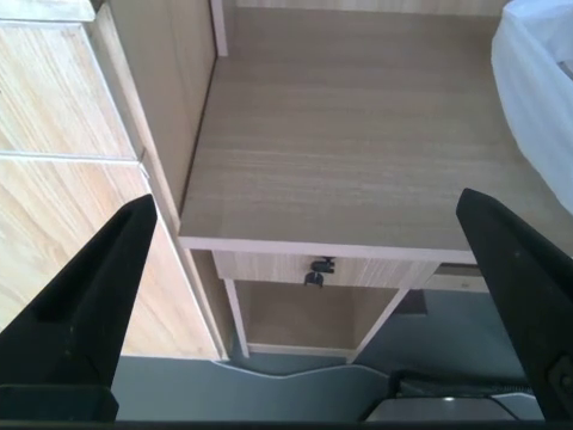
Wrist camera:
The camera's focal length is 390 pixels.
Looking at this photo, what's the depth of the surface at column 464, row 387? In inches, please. About 39.9 inches.
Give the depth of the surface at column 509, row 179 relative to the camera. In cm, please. Estimated at 49.6 centimetres.
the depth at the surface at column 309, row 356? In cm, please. Around 103.1 centimetres.
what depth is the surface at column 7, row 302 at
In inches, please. Depth: 26.2 inches.
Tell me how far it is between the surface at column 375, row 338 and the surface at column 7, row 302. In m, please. Approximately 0.851 metres.
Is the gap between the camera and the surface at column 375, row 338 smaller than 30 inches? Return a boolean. false
